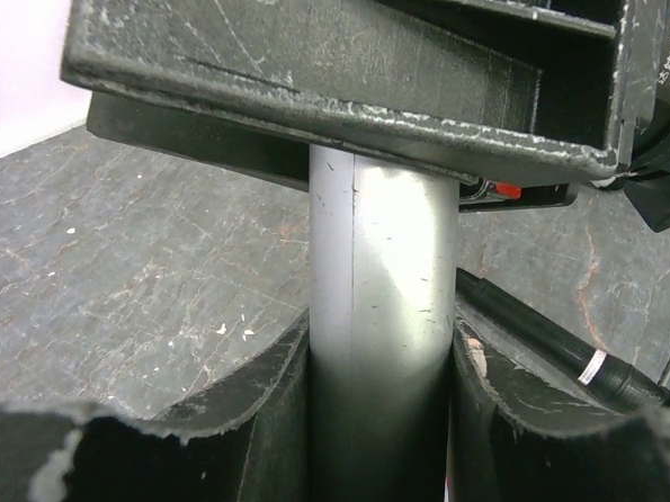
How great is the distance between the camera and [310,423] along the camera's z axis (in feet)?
0.36

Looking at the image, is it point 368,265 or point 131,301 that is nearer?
point 368,265

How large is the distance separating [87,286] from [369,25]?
1.574ft

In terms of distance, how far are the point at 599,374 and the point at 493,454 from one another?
1.410 ft

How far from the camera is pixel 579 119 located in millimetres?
84

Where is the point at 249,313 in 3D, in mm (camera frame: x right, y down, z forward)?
(-82, 61, 486)

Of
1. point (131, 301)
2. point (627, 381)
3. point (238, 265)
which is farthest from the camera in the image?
point (238, 265)

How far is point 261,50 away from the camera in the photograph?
3.17 inches

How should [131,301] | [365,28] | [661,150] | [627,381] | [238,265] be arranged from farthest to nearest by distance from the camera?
[238,265]
[131,301]
[627,381]
[661,150]
[365,28]

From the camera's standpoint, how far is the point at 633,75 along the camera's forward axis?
8.5 cm

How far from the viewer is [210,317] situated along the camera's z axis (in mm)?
481

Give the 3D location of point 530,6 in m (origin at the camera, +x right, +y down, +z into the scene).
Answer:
(0.037, -0.046, 0.088)

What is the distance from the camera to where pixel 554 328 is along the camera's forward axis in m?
0.46

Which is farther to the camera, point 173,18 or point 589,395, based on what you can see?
point 589,395

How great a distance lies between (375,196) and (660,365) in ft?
1.69

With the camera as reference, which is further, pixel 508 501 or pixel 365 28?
pixel 365 28

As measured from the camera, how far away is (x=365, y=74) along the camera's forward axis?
0.09 meters

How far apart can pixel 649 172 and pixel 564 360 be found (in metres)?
0.33

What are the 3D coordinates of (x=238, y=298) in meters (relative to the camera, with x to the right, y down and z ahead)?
(-0.095, 0.048, 0.496)

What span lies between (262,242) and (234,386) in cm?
45.8

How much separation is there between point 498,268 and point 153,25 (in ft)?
1.69

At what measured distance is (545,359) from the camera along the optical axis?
0.46 meters

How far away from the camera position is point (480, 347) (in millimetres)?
102
